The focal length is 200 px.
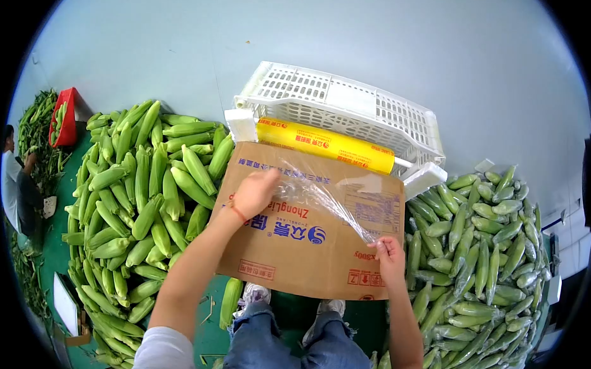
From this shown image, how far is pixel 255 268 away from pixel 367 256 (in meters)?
0.257

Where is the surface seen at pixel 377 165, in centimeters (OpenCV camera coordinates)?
(23.8, -5.6, 53.2)

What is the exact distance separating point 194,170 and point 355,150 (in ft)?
1.730

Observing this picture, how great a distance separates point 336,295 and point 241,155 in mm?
412

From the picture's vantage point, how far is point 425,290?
0.520 m

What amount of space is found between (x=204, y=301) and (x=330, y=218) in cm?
55.1

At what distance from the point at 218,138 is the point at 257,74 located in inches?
14.26

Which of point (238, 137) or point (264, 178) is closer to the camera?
point (264, 178)

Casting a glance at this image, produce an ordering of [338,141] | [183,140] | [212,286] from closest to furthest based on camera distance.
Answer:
1. [338,141]
2. [212,286]
3. [183,140]

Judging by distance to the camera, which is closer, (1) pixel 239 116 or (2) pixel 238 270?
(2) pixel 238 270

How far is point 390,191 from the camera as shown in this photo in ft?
1.642

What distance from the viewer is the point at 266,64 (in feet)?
1.484

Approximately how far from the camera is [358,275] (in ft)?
1.297

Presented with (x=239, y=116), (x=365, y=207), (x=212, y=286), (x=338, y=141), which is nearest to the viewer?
(x=239, y=116)

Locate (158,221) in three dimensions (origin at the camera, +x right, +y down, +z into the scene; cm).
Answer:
(-45.2, 12.1, 52.4)

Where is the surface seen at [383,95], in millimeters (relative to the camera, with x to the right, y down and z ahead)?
(235, -238, 445)

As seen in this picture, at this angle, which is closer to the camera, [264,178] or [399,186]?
[264,178]

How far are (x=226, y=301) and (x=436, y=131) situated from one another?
2.656 ft

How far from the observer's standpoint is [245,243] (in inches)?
15.86

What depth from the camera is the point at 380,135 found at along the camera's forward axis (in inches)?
22.17

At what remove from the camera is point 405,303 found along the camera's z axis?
30.7 cm

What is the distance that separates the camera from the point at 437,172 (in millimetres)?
382

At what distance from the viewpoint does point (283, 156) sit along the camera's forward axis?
501 millimetres
